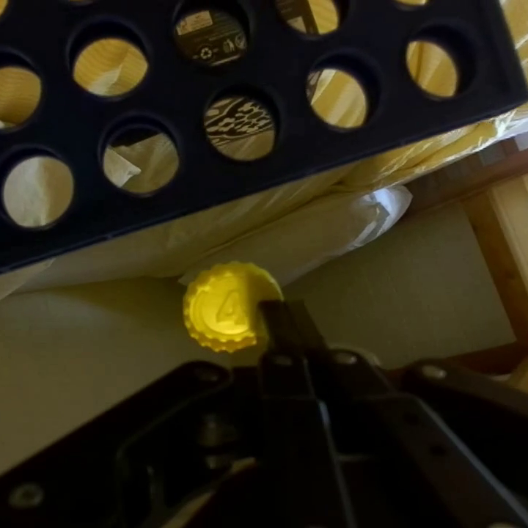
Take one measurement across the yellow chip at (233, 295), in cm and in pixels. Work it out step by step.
Actual span ~ 3.1 cm
Opposite edges: (212, 351), (247, 262)
Span in pixels = sqrt((247 - 212)**2 + (351 - 262)**2) = 96 px
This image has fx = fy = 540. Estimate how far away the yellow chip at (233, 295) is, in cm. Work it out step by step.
Distance = focal length * actual span / span in pixels = 540 * 3.1 / 96 = 17.4 cm
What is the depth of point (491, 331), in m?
1.579
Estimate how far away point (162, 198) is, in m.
0.172
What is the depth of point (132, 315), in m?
1.657
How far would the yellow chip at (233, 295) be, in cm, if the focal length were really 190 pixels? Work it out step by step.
Distance = focal length * actual span / span in pixels = 190 * 3.1 / 96 = 6.1 cm
